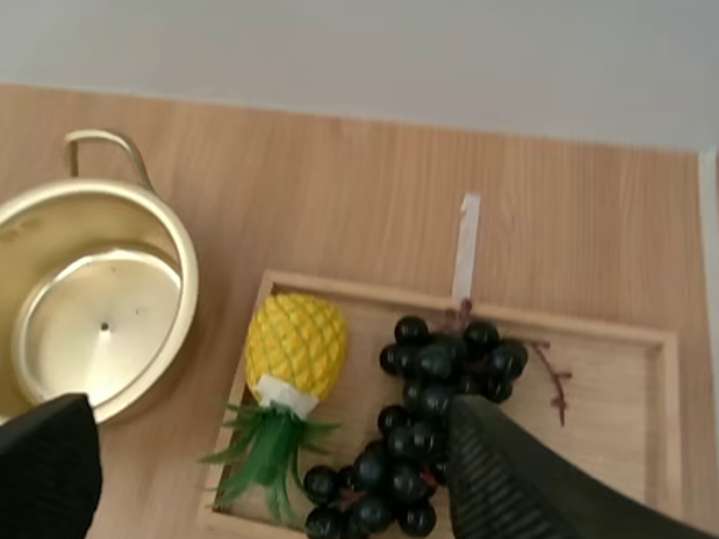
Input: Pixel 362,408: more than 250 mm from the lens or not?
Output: Yes.
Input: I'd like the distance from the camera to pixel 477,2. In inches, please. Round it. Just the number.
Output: 15
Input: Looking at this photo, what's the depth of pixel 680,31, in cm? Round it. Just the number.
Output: 37
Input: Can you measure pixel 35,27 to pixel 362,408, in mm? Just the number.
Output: 373
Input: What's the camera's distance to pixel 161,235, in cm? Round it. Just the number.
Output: 42
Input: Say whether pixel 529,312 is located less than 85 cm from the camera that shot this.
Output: Yes.
